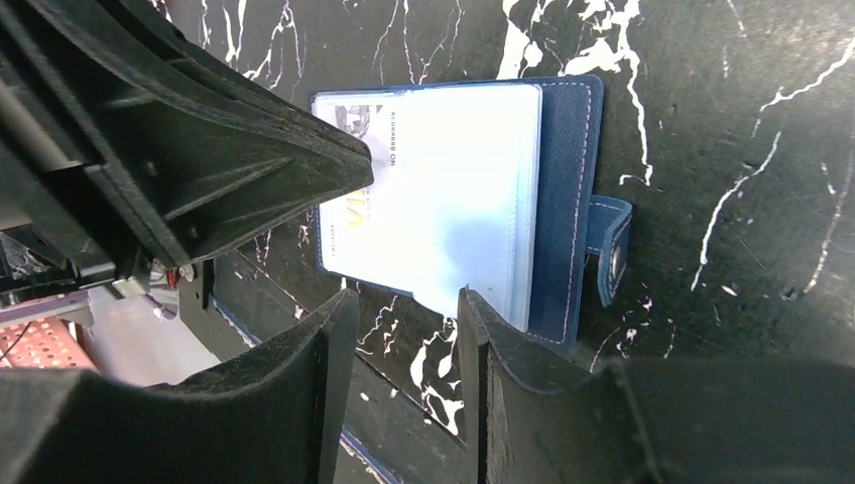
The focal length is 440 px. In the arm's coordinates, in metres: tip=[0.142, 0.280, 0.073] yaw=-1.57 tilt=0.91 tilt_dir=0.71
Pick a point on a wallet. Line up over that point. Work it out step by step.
Wallet: at (479, 216)
Where the gripper would land: (474, 271)
Error right in the image ~ 0.002 m
Error up in the image ~ 0.023 m
Image right, in the arm's axes = (cos(yaw), sin(yaw)) = (cos(-1.57), sin(-1.57)) = (0.001, -1.000)
Image up, in the arm's axes = (-sin(yaw), cos(yaw)) = (1.000, 0.001)
Move = error right * image right + error up * image up = 0.002 * (0.001, -1.000) + 0.023 * (1.000, 0.001) = (0.023, -0.002) m
Goal = tip + move = (0.142, 0.280) + (0.023, -0.002) = (0.165, 0.278) m
Length of the move = sqrt(0.023**2 + (-0.002)**2) = 0.023 m
Lined up already (within 0.02 m)? 0.023 >= 0.02, so no
